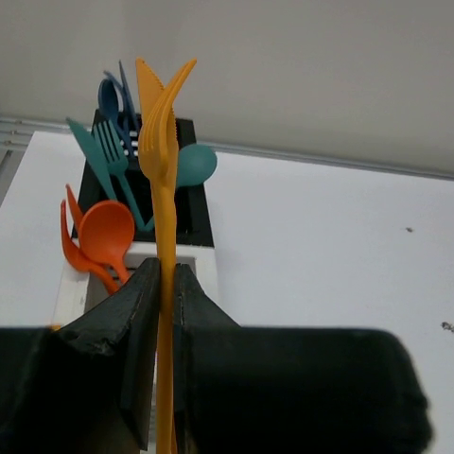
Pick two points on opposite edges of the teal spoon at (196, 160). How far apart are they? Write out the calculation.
Real span ≈ 3.7 cm
Endpoints: (195, 184), (198, 144)
Span in pixels = √((198 − 195)² + (184 − 144)²) = 40 px
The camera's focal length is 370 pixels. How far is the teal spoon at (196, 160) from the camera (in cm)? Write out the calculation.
Depth = focal length × real span / span in pixels = 370 × 3.7 / 40 = 34.2 cm
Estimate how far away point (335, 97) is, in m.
0.604
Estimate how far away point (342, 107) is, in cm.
61.6
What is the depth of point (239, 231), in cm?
48.9
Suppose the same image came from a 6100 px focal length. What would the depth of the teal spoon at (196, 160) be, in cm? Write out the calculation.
Depth = focal length × real span / span in pixels = 6100 × 3.7 / 40 = 564.2 cm
